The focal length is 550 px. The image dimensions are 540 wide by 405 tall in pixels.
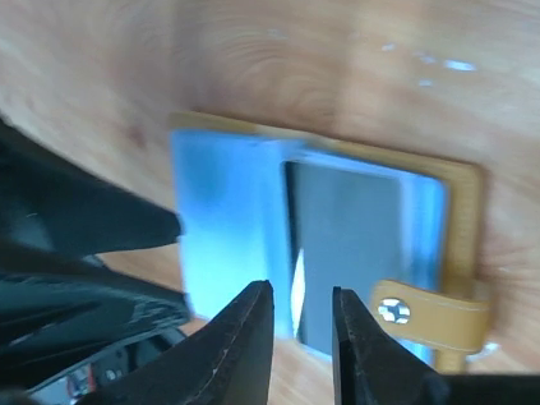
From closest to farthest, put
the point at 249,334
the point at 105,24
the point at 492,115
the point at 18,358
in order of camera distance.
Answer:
the point at 249,334 → the point at 492,115 → the point at 18,358 → the point at 105,24

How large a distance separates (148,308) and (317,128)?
93 mm

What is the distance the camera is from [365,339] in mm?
99

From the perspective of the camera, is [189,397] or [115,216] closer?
[189,397]

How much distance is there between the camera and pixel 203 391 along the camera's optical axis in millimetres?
77

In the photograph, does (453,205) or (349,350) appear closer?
(349,350)

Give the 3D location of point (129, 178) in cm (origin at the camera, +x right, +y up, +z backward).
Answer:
(-8.2, 1.4, -33.6)

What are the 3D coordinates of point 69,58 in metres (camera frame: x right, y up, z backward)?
(-0.118, 0.086, -0.343)

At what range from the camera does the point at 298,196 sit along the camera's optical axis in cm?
21.8

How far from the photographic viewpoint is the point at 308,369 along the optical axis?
26.8 cm

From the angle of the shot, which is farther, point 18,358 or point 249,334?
point 18,358

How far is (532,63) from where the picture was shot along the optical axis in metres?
0.151

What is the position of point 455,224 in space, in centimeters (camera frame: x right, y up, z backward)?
(6.2, -0.7, -17.8)

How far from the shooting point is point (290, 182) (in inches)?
8.59

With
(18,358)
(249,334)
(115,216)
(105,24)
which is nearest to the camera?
(249,334)

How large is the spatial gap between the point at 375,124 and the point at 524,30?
6.0 centimetres

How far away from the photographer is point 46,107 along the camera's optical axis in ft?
1.266

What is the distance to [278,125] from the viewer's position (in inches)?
9.15

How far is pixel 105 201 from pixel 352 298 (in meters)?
0.140

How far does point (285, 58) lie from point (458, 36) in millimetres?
74

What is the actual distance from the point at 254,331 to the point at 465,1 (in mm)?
115

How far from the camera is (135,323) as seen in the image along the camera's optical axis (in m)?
0.206

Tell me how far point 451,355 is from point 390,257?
0.044 metres
